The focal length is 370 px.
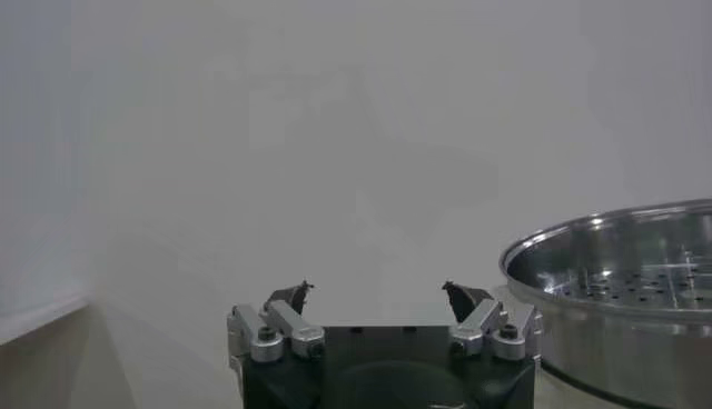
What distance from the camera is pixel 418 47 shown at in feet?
1.96

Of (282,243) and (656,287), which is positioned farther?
(282,243)

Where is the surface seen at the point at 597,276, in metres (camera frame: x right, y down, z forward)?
(0.284, 0.083, 0.428)

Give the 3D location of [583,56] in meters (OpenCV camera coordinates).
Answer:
(0.372, -0.247, 0.596)

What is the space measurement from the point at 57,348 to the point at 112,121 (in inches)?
16.65

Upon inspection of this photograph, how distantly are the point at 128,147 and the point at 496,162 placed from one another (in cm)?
62.4

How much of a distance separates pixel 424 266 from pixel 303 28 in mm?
448

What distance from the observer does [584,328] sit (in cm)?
26.3

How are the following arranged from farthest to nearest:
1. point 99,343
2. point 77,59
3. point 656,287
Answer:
point 99,343 > point 77,59 > point 656,287

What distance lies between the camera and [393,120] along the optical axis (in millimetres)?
612

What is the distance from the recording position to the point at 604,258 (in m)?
0.43

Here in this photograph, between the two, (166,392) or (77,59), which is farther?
(166,392)

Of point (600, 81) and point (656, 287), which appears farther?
point (600, 81)

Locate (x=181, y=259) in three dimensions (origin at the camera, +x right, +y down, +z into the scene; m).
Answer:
(-0.307, 0.093, 0.637)

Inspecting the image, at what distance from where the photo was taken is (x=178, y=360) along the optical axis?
0.66m

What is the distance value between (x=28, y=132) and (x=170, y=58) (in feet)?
0.89

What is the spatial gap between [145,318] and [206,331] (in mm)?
111

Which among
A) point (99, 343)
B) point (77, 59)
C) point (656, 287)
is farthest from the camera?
point (99, 343)

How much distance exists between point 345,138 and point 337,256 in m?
0.20

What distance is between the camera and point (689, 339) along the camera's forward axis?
0.22 metres

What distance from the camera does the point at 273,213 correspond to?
63.0 cm

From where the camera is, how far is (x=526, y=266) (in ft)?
1.36

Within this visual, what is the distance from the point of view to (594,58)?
0.60 metres
